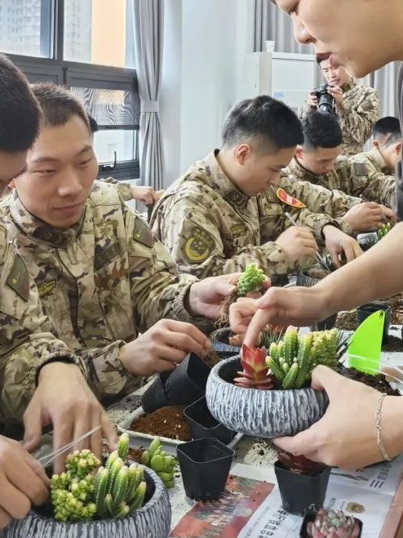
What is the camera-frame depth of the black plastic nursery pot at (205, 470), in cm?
117.0
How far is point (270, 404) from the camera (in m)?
1.195
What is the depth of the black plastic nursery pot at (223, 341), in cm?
168.8
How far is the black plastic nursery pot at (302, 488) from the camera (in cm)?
114.0
